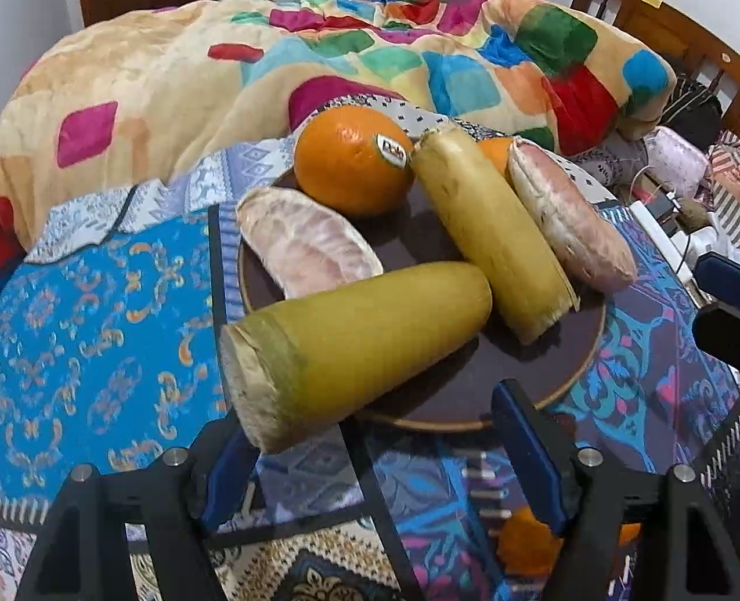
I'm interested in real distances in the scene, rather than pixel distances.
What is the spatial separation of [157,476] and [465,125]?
13.27 inches

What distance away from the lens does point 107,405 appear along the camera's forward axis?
133 mm

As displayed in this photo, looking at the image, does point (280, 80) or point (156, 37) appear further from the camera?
point (156, 37)

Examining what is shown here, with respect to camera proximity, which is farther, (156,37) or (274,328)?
(156,37)

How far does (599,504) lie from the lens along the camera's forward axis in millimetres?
54

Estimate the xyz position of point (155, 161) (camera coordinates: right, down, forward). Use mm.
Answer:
(-227, -143, 305)

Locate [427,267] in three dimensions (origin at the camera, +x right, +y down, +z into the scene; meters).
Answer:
(0.021, -0.012, 0.130)

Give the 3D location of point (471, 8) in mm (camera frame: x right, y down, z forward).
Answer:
(210, -621, 548)

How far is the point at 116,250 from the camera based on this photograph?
0.177 metres

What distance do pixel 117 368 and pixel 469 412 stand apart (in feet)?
0.542

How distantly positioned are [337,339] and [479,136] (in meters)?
0.274

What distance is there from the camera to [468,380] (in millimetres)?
144

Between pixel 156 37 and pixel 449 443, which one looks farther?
pixel 156 37

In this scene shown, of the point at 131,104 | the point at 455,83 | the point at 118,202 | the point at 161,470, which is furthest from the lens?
the point at 455,83

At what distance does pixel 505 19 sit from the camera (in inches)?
19.54

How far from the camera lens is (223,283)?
17.6cm

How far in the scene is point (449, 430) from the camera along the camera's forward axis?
0.393 ft

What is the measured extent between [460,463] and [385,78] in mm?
434

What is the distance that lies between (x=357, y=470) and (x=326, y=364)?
2.81 inches

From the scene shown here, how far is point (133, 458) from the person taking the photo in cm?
12.2

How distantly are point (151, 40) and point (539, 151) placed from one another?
2.175 feet

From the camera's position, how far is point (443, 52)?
1.470 ft

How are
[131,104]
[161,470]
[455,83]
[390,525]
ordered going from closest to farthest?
[161,470] → [390,525] → [131,104] → [455,83]
